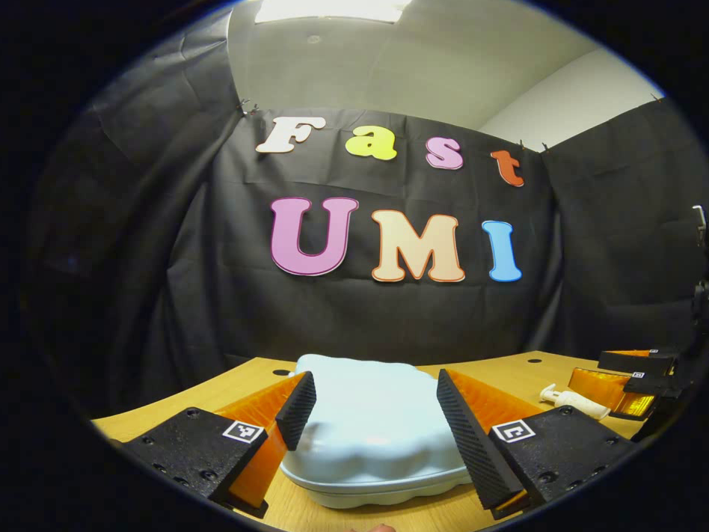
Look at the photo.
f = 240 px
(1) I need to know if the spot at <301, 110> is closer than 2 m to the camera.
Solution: yes
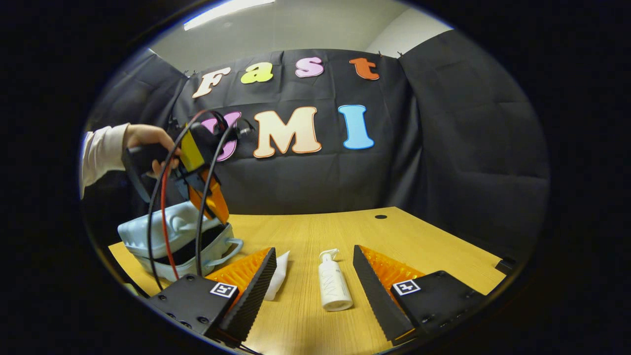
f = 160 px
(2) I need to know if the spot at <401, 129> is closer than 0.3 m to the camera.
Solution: no
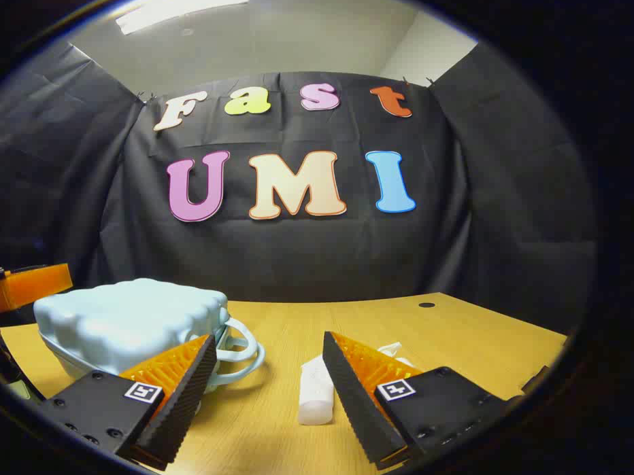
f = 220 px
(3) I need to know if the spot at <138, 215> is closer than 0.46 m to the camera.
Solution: no
